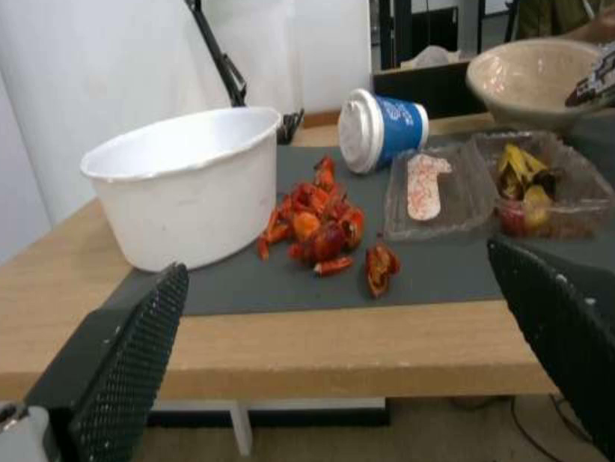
Out of the surface at <451, 199> and the surface at <256, 387>, closest to the camera is the surface at <256, 387>.
Looking through the camera, the surface at <80, 400> is about 0.069 meters away.
In camera coordinates, the surface at <319, 433> has a depth of 1.217 meters.
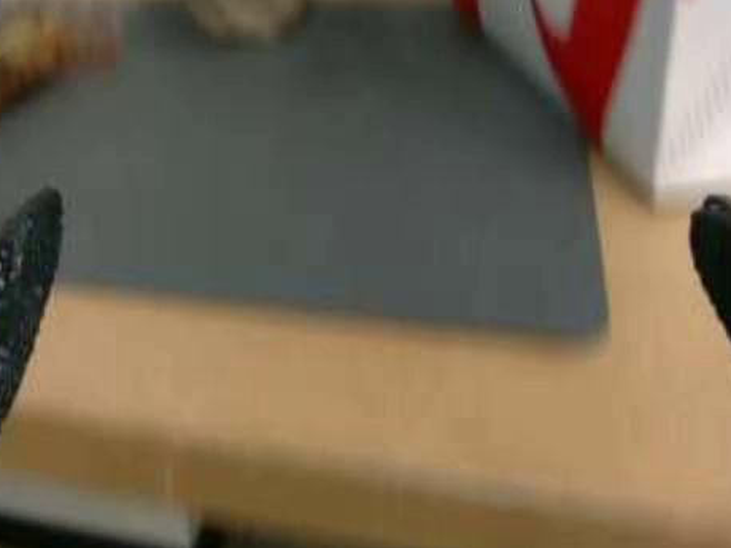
Looking through the camera, the surface at <208, 358> is about 0.260 meters away.
In camera coordinates, the surface at <290, 208> has a depth of 0.338 meters.
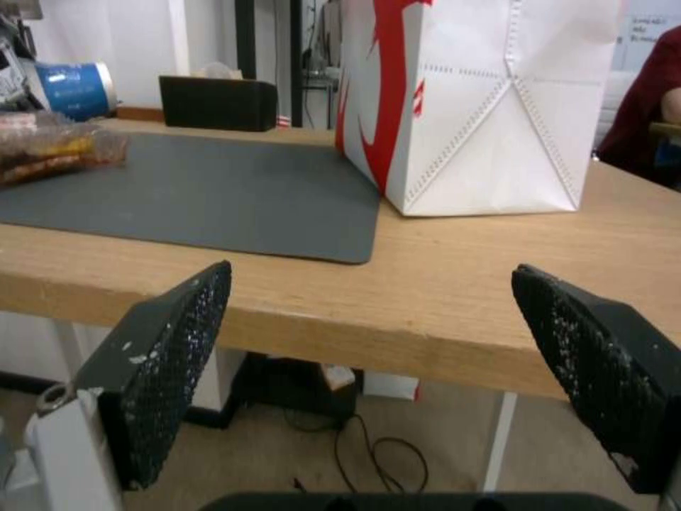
Looking through the camera, the surface at <273, 289> is about 0.210 meters away.
In camera coordinates, the surface at <517, 424> has a depth of 1.255 meters.
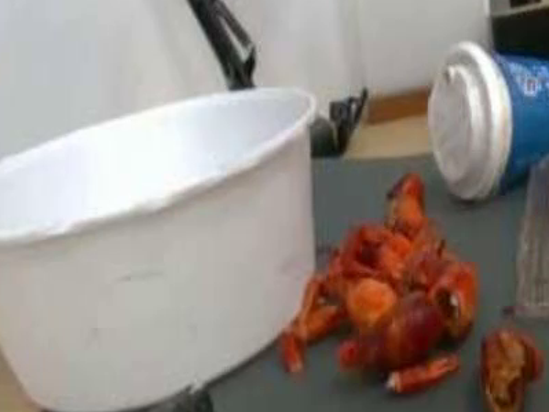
Looking through the camera, the surface at <409, 197> is about 0.470 meters away.
In camera coordinates, the surface at <139, 392> has a depth of 0.374 meters.
